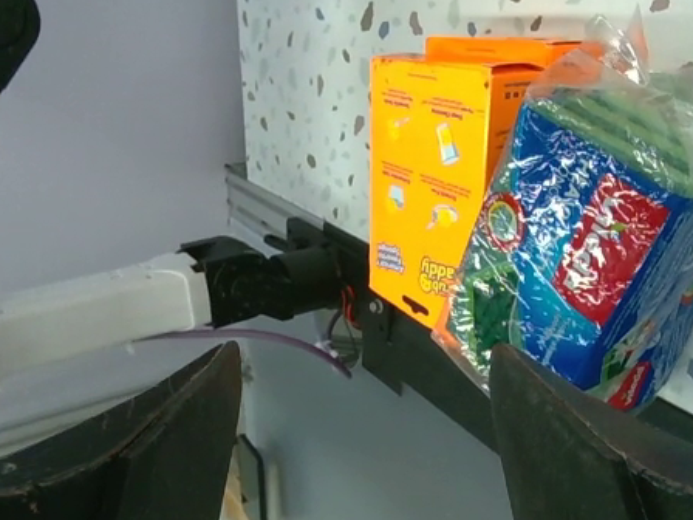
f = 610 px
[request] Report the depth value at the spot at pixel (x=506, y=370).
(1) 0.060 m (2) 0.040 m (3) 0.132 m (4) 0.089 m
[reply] (3)
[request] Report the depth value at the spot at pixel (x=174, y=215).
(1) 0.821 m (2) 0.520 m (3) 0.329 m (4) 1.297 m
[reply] (1)
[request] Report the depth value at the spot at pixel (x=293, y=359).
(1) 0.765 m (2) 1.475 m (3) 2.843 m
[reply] (1)
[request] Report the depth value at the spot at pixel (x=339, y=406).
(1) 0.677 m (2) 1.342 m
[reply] (1)
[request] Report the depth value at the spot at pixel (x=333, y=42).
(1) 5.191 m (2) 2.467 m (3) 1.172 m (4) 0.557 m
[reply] (4)
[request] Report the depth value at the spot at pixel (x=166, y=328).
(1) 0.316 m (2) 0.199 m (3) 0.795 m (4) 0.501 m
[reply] (4)
